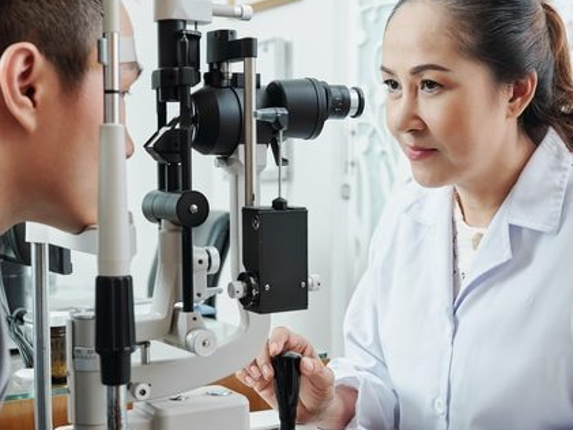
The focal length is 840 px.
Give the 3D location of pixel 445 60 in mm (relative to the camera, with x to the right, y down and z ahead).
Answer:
(229, -222, 1206)

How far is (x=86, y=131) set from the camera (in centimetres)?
77

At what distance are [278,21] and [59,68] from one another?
3.11 m

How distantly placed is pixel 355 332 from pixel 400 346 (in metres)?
0.12

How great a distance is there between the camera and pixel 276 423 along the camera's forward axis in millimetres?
1069

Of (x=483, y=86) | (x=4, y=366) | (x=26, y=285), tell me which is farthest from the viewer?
(x=26, y=285)

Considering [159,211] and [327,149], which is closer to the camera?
[159,211]

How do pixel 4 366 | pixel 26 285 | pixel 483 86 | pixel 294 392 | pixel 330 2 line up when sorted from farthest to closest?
pixel 330 2, pixel 26 285, pixel 483 86, pixel 294 392, pixel 4 366

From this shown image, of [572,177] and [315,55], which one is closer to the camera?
[572,177]

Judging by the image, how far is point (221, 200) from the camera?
3995 mm

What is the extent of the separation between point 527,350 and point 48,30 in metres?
0.77

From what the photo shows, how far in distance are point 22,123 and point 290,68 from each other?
300 centimetres

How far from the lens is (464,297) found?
1.26 m

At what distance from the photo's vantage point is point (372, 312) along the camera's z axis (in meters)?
1.44

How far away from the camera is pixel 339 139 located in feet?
11.3

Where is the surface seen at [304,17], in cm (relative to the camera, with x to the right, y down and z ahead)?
(8, -84, 359)

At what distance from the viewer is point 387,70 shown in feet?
4.15

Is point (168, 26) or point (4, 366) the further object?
point (168, 26)

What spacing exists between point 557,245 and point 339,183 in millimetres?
2283

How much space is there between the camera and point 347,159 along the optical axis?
135 inches

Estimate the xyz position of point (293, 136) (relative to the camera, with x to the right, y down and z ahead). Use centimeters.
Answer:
(1, -9, 95)

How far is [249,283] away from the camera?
887mm

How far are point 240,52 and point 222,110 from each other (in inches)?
2.5
